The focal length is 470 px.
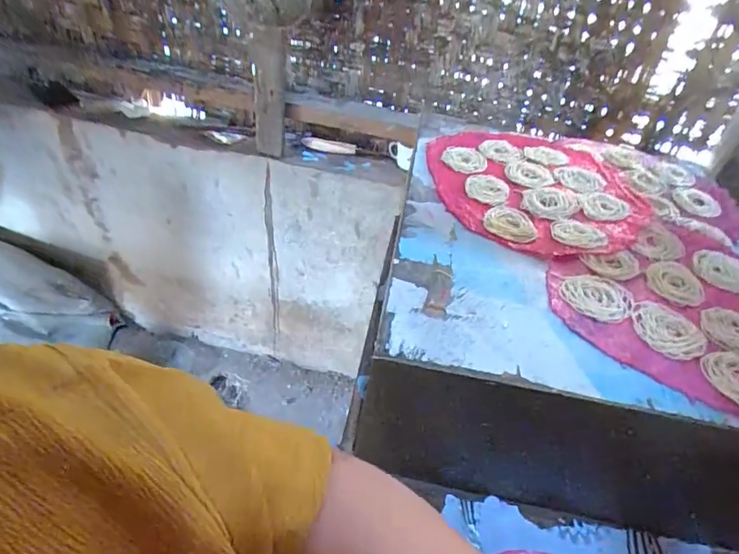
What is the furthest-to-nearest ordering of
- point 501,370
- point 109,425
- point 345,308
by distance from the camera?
point 345,308, point 501,370, point 109,425

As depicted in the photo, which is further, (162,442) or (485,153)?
(485,153)

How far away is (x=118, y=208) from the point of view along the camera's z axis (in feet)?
4.231

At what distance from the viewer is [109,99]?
3.840 feet

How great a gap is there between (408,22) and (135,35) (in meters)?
0.642

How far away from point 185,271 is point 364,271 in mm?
546

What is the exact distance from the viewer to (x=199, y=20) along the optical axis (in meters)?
1.097

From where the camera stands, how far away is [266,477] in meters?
0.273

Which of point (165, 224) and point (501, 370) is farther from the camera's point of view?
point (165, 224)

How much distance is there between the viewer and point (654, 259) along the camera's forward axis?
61.8cm

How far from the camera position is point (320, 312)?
143.8 centimetres

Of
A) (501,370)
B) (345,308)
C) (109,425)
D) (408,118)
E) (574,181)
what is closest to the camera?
(109,425)

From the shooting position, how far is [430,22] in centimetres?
96.8

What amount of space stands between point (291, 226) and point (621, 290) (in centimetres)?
83.1

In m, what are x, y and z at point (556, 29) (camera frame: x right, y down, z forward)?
(0.370, -0.489, 0.931)

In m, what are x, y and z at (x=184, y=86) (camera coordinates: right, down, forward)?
(-0.429, -0.442, 1.091)

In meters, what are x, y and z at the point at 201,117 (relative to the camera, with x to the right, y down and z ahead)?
(-0.450, -0.429, 1.263)

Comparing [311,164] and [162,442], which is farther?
[311,164]

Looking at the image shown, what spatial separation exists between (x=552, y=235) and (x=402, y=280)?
23.4 centimetres

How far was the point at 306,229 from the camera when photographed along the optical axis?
1.206m

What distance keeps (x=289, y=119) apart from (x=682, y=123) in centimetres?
85.1

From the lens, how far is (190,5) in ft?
3.461

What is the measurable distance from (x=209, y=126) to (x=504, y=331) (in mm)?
981
